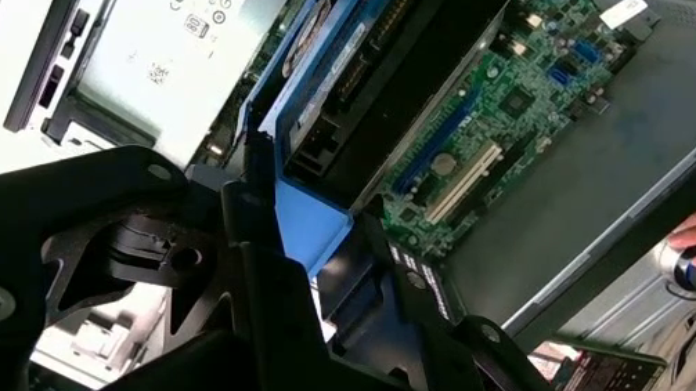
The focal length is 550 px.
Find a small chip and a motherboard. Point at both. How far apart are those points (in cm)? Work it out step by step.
Small chip: pixel (516, 102), depth ≈ 44.1 cm
Motherboard: pixel (544, 72), depth ≈ 42.9 cm
Gap in the image plane ≈ 2.7 cm
Depth gap = 44.1 - 42.9 = 1.2 cm
Distance = sqrt(gap in the image plane^2 + depth gap^2) = sqrt(2.7^2 + 1.2^2) = 3.0 cm
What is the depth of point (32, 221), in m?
0.082
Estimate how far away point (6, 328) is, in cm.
6.6
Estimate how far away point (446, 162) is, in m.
0.464
